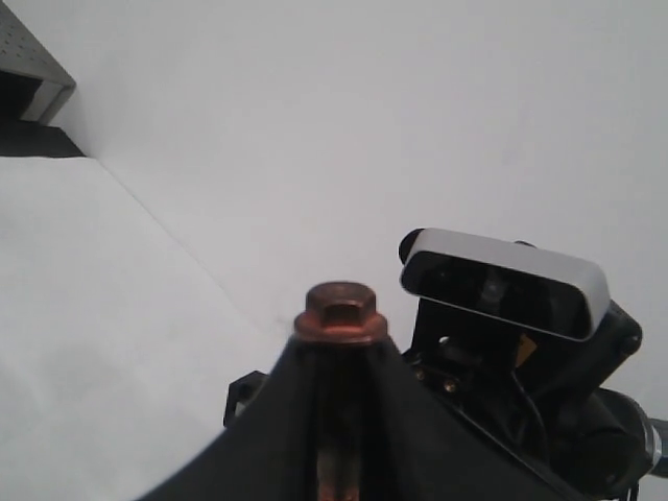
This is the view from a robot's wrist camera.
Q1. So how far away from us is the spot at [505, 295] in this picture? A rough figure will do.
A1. ~9in.

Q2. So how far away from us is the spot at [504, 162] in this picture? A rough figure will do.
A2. ~24in.

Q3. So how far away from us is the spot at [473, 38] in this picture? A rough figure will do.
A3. ~24in.

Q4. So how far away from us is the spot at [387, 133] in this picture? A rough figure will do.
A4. ~26in.

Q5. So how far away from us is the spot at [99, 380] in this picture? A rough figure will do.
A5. ~19in.

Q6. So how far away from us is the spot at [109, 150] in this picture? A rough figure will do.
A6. ~30in.

